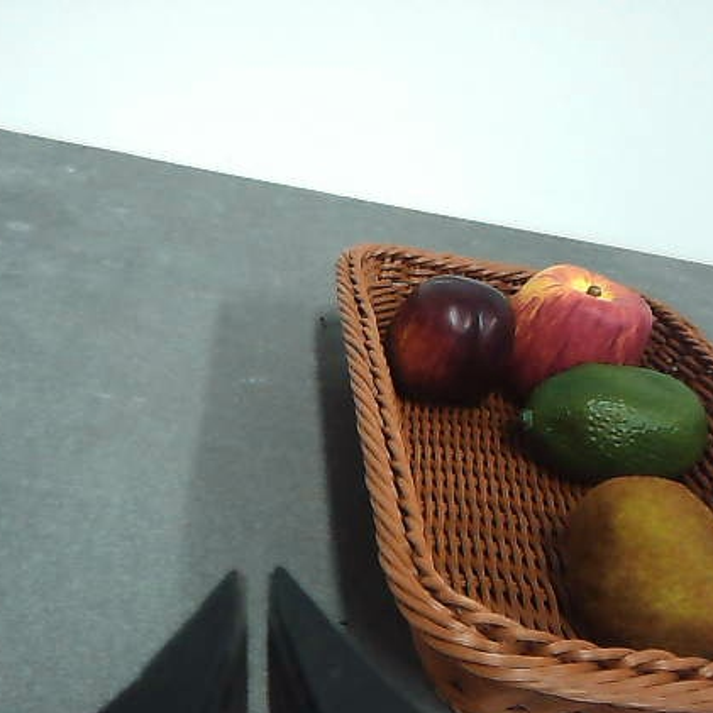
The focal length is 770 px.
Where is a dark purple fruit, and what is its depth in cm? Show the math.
Pixel: (447, 336)
Edge pixels: (388, 334), (513, 343)
Span in pixels = sqrt((513 - 388)^2 + (343 - 334)^2) = 125 px
Physical span ≈ 6.1 cm
Distance = focal length * physical span / span in pixels = 770 * 6.1 / 125 = 37.6 cm
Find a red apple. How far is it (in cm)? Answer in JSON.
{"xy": [576, 320], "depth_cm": 37.1}
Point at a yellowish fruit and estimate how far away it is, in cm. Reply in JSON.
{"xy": [661, 566], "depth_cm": 25.2}
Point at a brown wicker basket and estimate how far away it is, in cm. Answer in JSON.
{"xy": [476, 651], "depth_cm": 20.0}
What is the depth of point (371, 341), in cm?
33.4
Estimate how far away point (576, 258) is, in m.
0.687
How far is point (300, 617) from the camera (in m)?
0.104
